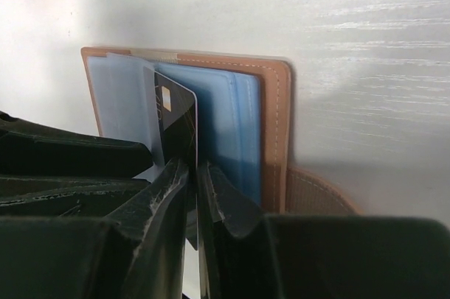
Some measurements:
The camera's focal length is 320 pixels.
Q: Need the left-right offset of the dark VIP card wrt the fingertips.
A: That's 8 mm to the left.
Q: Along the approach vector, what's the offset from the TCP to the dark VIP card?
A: Around 27 mm to go.
